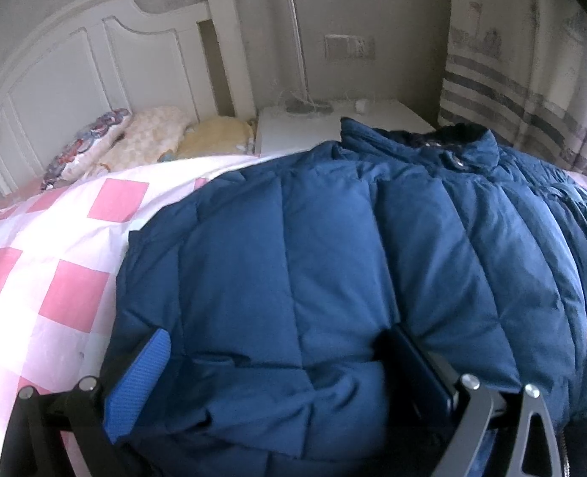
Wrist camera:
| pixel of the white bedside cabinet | (301, 125) |
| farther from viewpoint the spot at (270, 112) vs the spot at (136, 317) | The spot at (270, 112) |
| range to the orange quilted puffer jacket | Not in the image |
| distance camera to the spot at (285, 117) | 730 millimetres |
